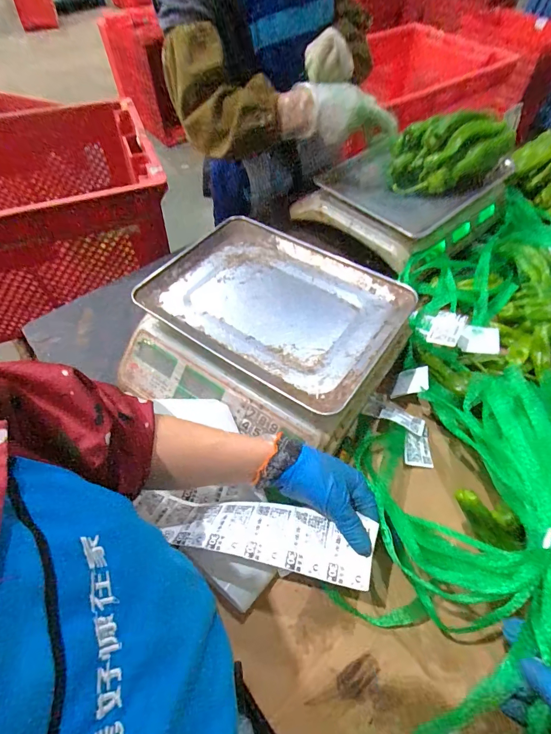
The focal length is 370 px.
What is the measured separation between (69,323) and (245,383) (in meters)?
0.390

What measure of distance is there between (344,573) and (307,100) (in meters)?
0.671

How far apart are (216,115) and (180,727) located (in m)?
0.741

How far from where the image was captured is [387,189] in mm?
680

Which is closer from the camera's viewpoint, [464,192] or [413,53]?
[464,192]

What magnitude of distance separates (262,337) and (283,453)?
166mm

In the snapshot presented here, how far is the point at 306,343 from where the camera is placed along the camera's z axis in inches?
18.33

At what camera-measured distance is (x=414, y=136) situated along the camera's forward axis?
640mm

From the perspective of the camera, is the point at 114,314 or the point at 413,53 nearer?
the point at 114,314

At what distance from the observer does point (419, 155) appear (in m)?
0.645

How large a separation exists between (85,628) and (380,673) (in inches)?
12.87

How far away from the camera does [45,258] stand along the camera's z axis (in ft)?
2.437

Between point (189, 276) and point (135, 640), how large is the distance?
1.442 feet

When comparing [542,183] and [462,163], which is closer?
[462,163]

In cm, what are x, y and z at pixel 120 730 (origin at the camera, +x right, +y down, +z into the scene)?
(-7.1, 16.8, 16.9)

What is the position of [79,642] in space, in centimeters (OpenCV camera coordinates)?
(-9.1, 12.8, 17.1)

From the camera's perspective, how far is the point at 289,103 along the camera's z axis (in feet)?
1.943

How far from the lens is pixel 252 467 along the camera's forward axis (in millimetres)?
376

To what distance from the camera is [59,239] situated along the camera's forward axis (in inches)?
28.39

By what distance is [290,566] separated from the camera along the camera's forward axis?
1.163ft

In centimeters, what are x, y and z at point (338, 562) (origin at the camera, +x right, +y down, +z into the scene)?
(6.2, 19.1, 35.8)

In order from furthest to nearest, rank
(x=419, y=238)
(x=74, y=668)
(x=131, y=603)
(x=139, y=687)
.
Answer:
(x=419, y=238) → (x=131, y=603) → (x=139, y=687) → (x=74, y=668)

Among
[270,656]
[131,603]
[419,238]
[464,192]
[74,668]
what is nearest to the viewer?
[74,668]
